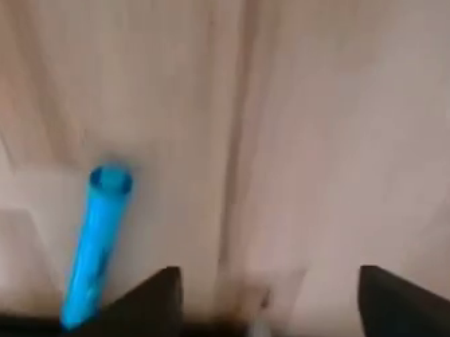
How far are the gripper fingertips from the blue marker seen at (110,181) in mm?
Approx. 106 mm
